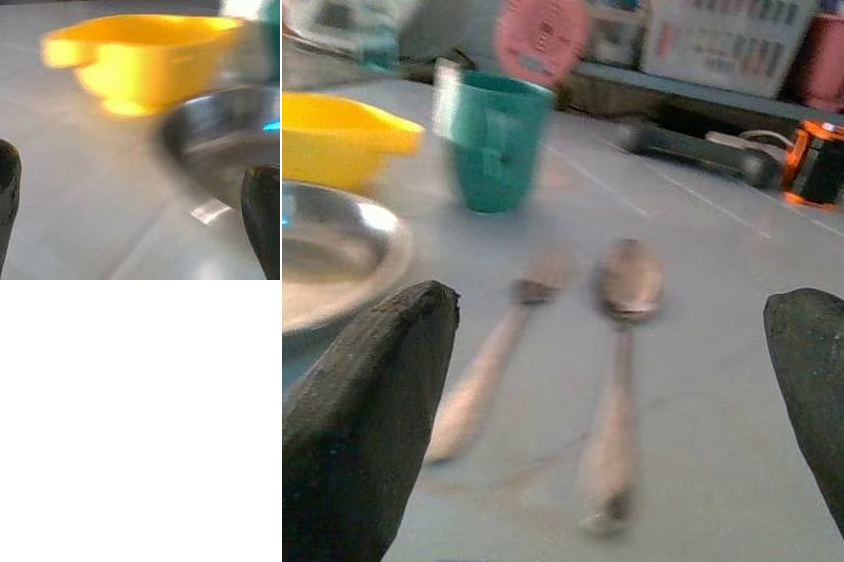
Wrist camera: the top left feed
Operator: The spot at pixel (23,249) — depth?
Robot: Somewhere near 19.5 cm.
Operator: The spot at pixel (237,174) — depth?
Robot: Somewhere near 25.3 cm.
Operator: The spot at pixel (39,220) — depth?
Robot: Somewhere near 21.4 cm.
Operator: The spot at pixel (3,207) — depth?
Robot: Somewhere near 8.7 cm.
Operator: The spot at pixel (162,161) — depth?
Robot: Somewhere near 21.9 cm.
